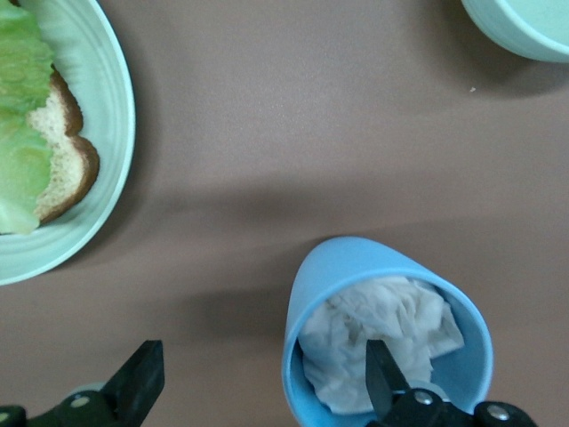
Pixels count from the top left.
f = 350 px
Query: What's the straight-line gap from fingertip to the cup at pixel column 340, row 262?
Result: 0.05 m
